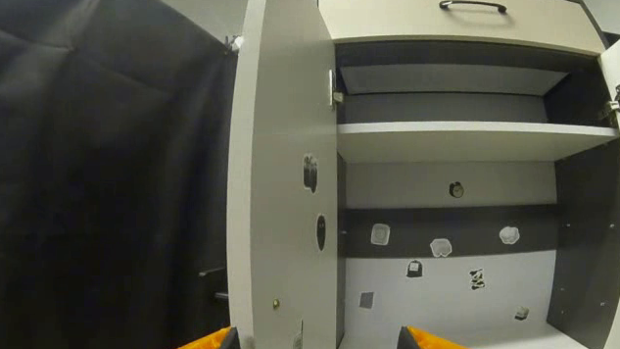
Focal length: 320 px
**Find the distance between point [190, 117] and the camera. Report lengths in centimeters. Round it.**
93 centimeters

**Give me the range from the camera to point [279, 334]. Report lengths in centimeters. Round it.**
20 centimeters

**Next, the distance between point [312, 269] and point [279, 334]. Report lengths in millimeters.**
106 millimeters

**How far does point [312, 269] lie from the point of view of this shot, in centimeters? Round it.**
30 centimeters

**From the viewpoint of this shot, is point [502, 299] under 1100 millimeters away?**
yes

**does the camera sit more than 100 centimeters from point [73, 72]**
no

